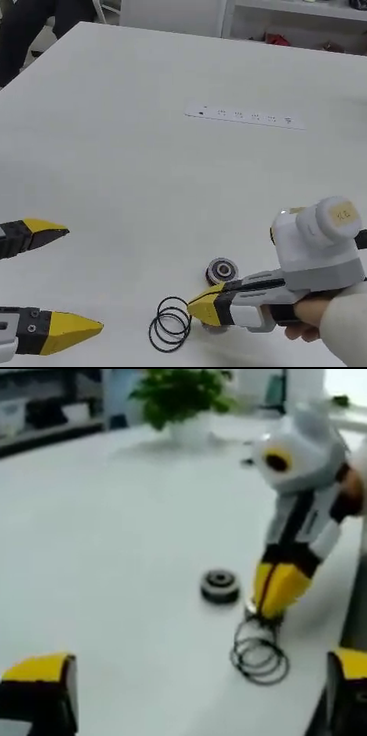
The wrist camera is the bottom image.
Q1. The wheel at pixel column 219, row 584: how wide? Round it.
A1. The width across the wheel at pixel column 219, row 584 works out to 0.04 meters.

